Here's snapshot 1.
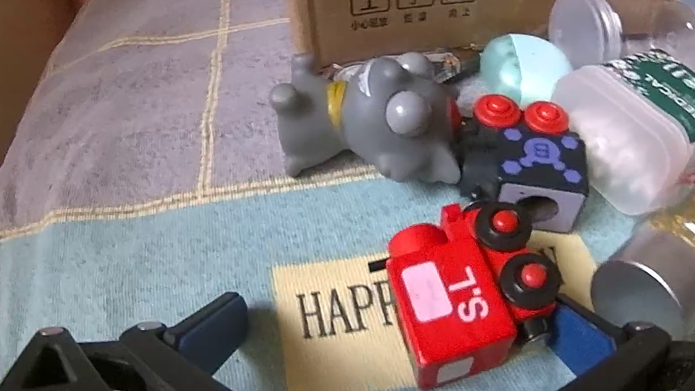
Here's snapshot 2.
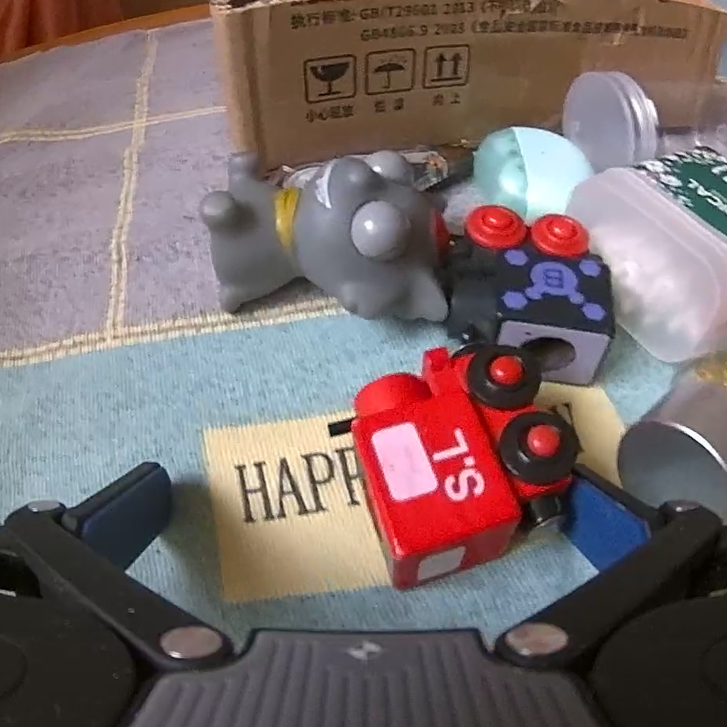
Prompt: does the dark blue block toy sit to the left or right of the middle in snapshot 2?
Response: right

